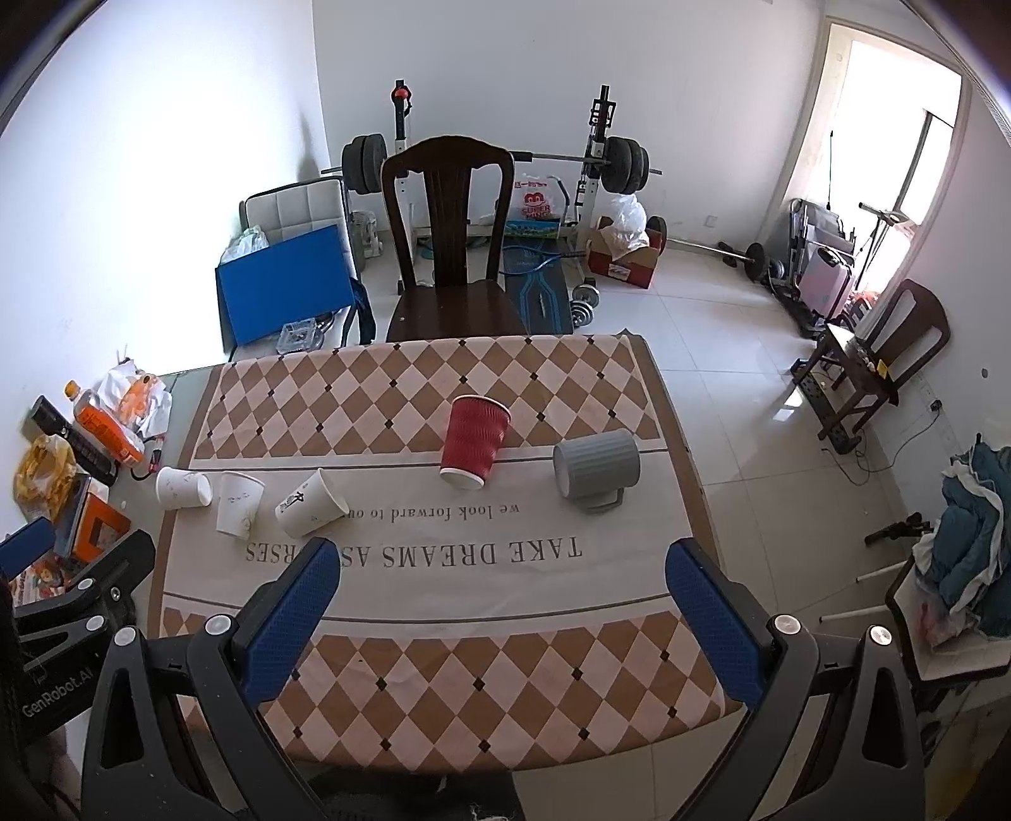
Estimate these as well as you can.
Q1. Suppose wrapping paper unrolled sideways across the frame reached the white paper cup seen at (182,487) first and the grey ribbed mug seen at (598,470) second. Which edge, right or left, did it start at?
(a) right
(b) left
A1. (b) left

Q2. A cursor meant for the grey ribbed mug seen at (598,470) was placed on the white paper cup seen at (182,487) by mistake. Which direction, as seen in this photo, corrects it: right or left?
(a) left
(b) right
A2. (b) right

